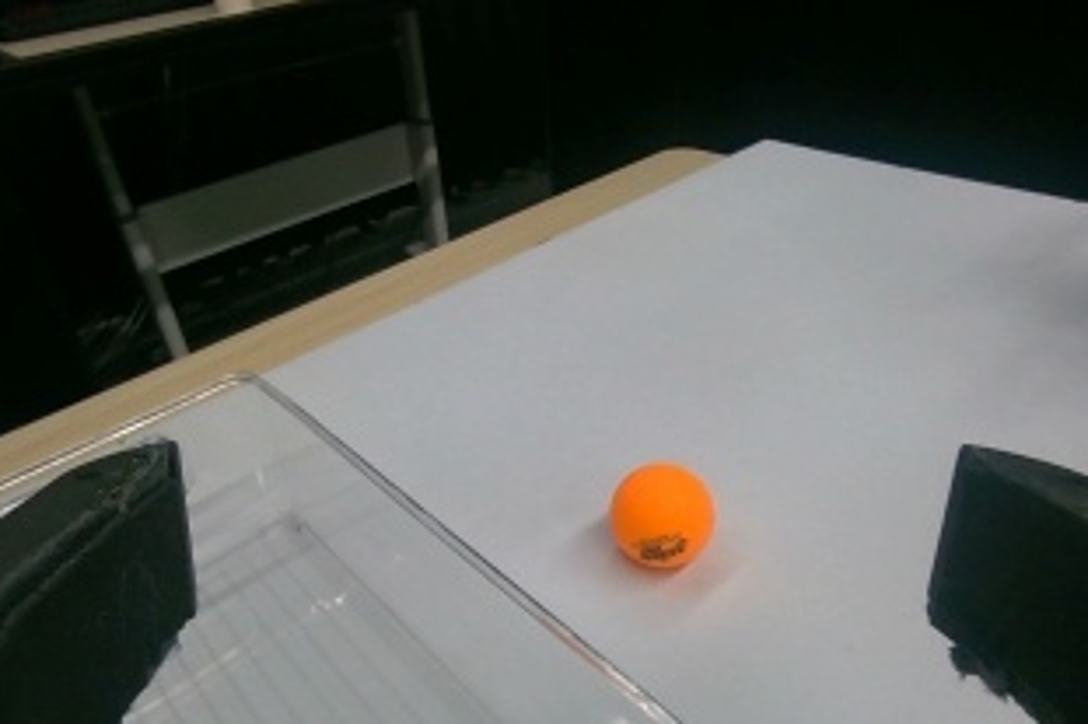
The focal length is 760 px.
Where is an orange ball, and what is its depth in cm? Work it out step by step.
Position in the image: (659, 498)
Endpoints: (615, 503), (710, 527)
Apparent span = sqrt((710 - 615)^2 + (527 - 503)^2) = 98 px
Real span: about 3.7 cm
Depth = focal length * real span / apparent span = 760 * 3.7 / 98 = 28.7 cm
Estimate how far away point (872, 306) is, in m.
0.456
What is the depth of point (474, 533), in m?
0.334
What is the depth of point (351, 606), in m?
0.305
